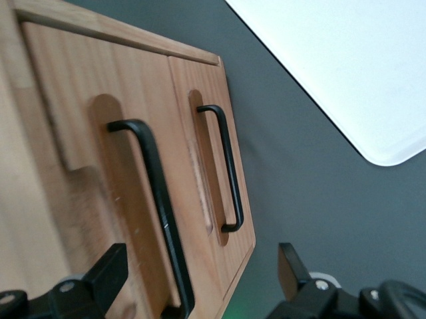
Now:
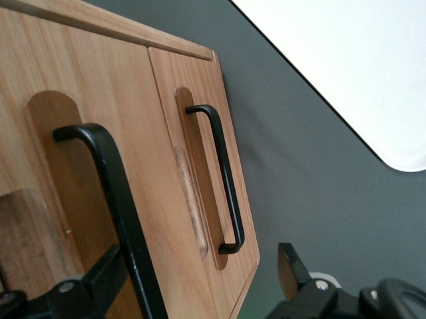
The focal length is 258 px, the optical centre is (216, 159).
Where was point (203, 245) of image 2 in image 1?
[208, 224]
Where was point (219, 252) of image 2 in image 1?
[222, 231]
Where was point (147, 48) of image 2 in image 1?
[167, 57]
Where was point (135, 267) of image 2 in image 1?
[166, 227]
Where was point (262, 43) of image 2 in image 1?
[262, 51]
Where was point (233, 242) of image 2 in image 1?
[234, 222]
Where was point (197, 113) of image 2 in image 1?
[206, 112]
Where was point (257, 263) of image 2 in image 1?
[253, 246]
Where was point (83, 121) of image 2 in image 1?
[125, 117]
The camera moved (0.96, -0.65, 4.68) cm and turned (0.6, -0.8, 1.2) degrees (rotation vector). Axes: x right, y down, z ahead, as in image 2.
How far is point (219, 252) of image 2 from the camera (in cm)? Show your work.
Match in image 1: (222, 231)
Lens distortion: small
With the camera's turn undone = (222, 231) rotated by (-0.6, 0.8, -1.2) degrees = (227, 234)
Disparity in y = 234 − 252 = -18 px
Pixels from centre = 234 − 159 = 75 px
Depth = (focal length × move down − pixels from centre × move ahead) ÷ disparity = (258 × (-0.65) − 75 × 4.68) ÷ (-18) = (-167.7 − 351) ÷ (-18) = -518.7 ÷ (-18) = 28.8 cm
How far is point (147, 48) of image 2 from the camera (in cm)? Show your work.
Match in image 1: (167, 57)
Lens distortion: small
With the camera's turn undone = (167, 57) rotated by (-0.6, 0.8, -1.2) degrees = (169, 61)
Disparity in x = 169 − 147 = 22 px
Pixels from centre = 169 − 216 = -47 px
Depth = (focal length × move right − pixels from centre × move ahead) ÷ disparity = (258 × 0.96 − (-47) × 4.68) ÷ 22 = (247.68 − (-219.96)) ÷ 22 = 467.64 ÷ 22 = 21.3 cm
